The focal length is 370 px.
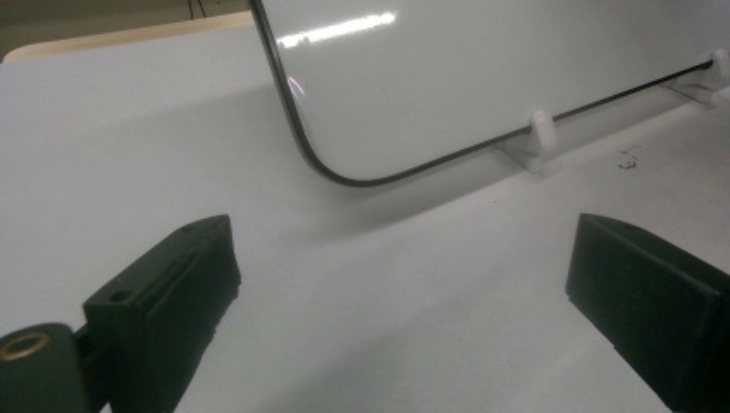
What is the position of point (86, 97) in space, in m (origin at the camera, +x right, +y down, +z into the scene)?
(-0.195, -0.077, 0.261)

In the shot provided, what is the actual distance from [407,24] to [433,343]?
0.138 meters

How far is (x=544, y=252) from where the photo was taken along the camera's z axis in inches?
6.89

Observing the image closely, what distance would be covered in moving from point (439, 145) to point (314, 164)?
0.207ft

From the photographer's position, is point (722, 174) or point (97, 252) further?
point (722, 174)

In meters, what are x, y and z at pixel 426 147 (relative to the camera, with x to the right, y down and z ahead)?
(0.030, -0.028, 0.177)

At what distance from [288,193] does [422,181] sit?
0.074m

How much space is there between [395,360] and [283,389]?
42 millimetres

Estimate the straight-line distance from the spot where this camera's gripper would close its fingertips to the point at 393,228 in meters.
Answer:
0.072

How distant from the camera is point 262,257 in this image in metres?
0.173

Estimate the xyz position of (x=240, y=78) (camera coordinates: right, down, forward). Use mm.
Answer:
(-94, -97, 282)

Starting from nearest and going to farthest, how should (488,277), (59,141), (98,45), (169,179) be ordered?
(488,277), (169,179), (59,141), (98,45)

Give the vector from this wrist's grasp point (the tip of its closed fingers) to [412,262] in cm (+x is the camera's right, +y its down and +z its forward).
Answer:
(1.2, 1.9, 5.8)

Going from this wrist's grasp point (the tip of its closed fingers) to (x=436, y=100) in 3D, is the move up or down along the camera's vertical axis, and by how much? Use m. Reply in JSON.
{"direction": "up", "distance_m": 0.057}

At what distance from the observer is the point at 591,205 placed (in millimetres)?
196

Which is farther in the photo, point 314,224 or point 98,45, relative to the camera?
point 98,45

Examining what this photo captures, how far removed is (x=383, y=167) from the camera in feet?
0.556

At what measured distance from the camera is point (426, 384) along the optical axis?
0.441ft

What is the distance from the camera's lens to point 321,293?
6.30 inches

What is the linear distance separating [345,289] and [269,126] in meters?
0.131

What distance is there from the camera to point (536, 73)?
0.199 m

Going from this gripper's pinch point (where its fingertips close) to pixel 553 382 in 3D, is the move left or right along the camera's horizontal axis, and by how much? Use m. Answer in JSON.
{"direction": "right", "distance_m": 0.059}

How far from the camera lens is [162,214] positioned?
0.191 m

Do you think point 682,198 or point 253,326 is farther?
point 682,198

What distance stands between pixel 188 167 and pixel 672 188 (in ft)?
0.898

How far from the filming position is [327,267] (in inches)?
6.66

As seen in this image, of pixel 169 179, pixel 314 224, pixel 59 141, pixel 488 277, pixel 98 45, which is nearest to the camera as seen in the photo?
pixel 488 277
